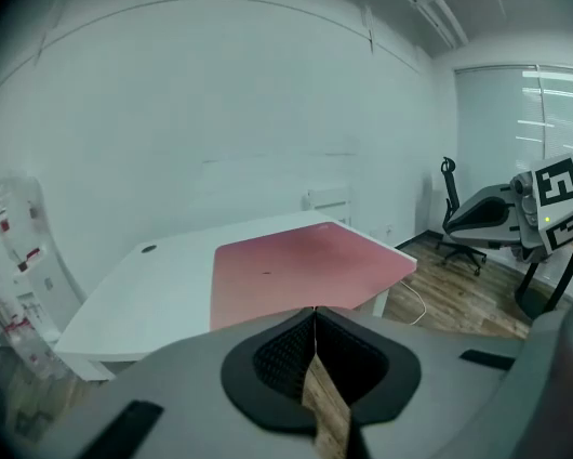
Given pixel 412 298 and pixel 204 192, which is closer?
pixel 204 192

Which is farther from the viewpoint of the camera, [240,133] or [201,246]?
[240,133]

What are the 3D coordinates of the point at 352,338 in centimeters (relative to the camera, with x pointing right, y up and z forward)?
(3.2, -5.5, 6.8)

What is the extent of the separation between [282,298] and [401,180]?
66.56 inches

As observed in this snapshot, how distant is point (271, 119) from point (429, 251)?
214.8 cm

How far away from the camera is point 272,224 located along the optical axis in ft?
2.27

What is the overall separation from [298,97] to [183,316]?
111.1cm

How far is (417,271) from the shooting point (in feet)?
4.22

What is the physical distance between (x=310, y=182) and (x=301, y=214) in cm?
33.0

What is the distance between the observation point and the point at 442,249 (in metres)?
1.51

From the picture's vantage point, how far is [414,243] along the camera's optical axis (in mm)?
1772

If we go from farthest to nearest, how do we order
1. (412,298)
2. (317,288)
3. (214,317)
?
(412,298)
(317,288)
(214,317)

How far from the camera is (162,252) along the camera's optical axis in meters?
0.54

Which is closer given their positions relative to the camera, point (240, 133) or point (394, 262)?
point (394, 262)

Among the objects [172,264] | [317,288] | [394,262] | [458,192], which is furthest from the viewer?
[458,192]

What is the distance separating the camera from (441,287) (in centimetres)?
102.7

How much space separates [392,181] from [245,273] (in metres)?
1.54

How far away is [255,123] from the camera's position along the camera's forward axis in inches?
30.93

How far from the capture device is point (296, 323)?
0.282 ft

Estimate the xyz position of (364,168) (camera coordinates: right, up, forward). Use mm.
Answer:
(601, 484, 1135)

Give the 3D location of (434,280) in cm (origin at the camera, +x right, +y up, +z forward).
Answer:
(135.7, -49.0, 111.9)

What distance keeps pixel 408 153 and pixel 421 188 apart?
565 millimetres

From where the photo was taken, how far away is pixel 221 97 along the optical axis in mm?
681
